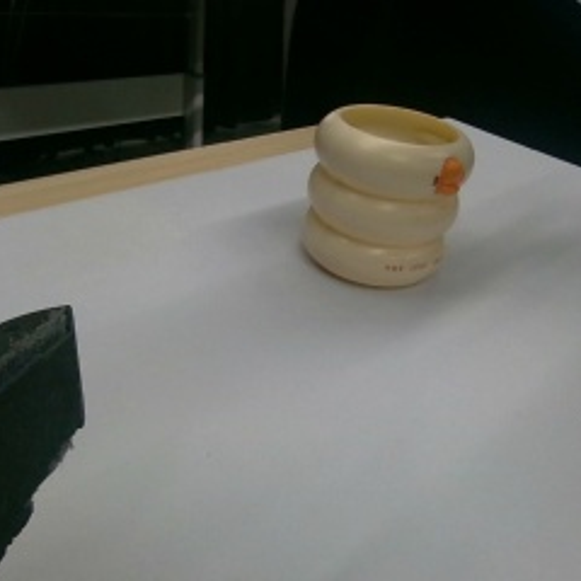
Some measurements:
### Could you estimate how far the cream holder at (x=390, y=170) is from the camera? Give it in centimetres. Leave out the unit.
30.2

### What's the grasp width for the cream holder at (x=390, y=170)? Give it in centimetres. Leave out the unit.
9.5

